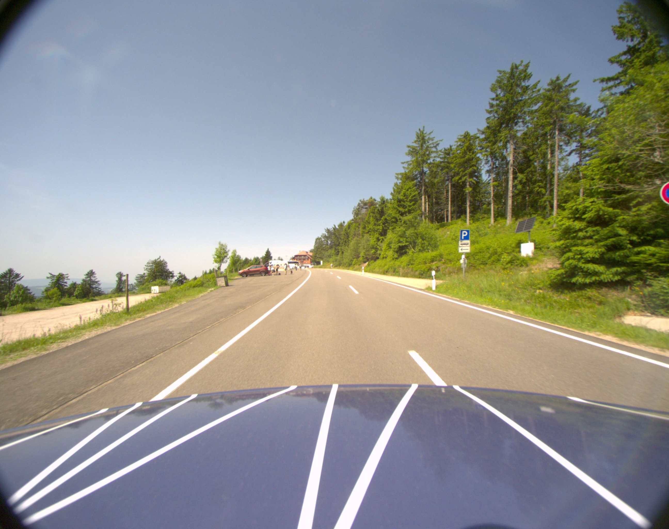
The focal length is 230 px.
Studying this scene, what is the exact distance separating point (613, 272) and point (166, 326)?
13547mm

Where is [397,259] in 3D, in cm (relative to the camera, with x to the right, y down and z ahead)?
(912, -117, 3460)

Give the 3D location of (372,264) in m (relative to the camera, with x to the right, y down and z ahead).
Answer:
(6.63, -0.49, 42.77)

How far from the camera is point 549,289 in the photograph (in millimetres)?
9024

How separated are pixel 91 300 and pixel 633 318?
89989mm

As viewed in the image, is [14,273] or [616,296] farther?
[14,273]

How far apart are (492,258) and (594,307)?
47.7 ft

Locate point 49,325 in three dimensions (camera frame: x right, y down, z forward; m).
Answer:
(-39.72, 8.03, 32.54)

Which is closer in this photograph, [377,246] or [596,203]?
[596,203]

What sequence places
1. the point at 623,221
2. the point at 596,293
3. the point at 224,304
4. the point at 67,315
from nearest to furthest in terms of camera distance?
the point at 623,221, the point at 596,293, the point at 224,304, the point at 67,315

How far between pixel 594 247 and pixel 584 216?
118 cm

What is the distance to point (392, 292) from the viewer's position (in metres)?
13.5

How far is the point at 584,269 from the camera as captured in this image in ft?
23.5

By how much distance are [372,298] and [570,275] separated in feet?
22.7

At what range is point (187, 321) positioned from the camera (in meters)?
7.67

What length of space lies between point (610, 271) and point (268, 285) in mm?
18801

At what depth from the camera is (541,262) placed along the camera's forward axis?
17.2m

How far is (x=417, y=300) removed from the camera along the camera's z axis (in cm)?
1051

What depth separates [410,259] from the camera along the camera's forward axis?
29013 mm

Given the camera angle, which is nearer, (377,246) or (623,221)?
(623,221)

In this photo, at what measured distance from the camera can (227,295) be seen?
14032 millimetres

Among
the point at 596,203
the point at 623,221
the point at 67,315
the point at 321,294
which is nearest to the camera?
the point at 623,221

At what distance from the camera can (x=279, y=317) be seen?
7512mm
